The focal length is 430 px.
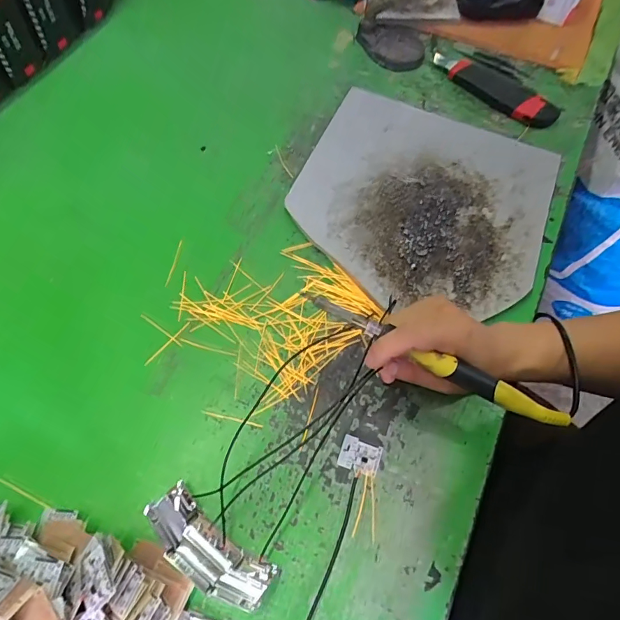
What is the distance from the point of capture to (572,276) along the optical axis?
31.56 inches

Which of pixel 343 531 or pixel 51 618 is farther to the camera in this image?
pixel 343 531

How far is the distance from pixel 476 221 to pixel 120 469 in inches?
15.60

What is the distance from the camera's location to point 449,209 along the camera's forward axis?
0.44 meters

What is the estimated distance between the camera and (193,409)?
1.185 feet

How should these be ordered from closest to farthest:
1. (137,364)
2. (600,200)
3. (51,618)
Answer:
(51,618) → (137,364) → (600,200)

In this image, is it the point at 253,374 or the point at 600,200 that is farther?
the point at 600,200

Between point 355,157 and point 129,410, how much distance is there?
1.181 feet

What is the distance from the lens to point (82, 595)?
0.877 ft

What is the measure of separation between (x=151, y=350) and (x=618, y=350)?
39.0 centimetres

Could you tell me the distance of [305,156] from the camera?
19.23 inches

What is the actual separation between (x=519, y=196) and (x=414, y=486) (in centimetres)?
31.1

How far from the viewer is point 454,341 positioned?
1.007 feet

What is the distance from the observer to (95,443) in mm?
350

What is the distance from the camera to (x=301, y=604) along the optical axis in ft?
1.00

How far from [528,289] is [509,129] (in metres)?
0.21

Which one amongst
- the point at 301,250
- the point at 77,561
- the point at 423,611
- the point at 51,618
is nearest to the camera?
the point at 51,618

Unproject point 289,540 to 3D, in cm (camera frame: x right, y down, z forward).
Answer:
(-1.5, 17.1, 32.2)

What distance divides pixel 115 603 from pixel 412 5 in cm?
72.0

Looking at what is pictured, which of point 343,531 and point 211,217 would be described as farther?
point 211,217

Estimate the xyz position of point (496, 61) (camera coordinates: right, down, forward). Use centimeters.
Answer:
(23.0, -30.6, 53.3)

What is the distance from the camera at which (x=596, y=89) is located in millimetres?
538

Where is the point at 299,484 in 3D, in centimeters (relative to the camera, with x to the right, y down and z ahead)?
(-0.8, 13.6, 33.7)
